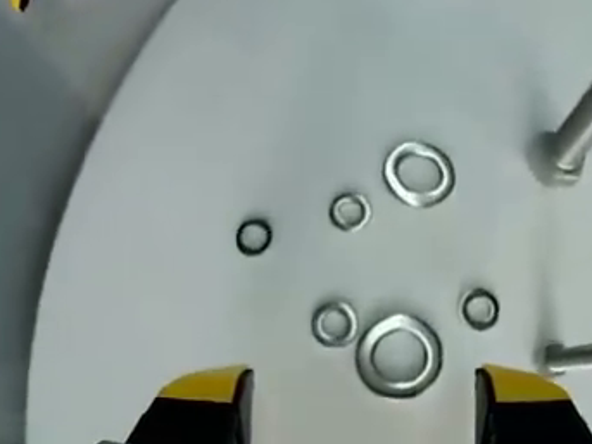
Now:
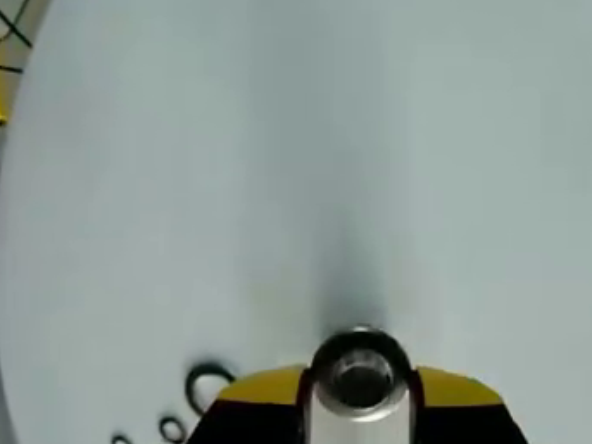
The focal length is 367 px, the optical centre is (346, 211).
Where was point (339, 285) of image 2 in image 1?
[528, 109]
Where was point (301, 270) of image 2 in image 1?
[498, 91]
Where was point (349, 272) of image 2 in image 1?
[535, 103]
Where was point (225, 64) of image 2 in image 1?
out of view
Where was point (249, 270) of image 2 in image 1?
[455, 81]
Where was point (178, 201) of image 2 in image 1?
[390, 31]
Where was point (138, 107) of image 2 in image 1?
out of view
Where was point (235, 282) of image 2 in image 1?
[442, 86]
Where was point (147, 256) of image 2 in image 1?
[353, 56]
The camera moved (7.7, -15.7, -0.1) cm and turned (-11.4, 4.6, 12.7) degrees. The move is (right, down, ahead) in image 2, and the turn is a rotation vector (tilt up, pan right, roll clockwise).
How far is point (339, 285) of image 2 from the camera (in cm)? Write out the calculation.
Same point in image 1: (528, 109)
Lens distortion: too large to triangulate
Depth by eye ≈ 18.4 cm
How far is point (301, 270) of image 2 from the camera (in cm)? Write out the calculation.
Same point in image 1: (498, 91)
Lens distortion: too large to triangulate
Depth by eye ≈ 18.6 cm
